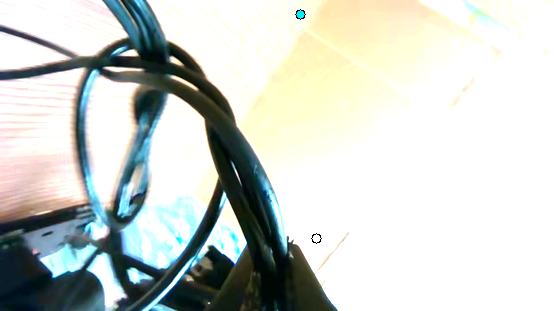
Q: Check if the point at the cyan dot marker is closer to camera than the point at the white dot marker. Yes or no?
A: yes
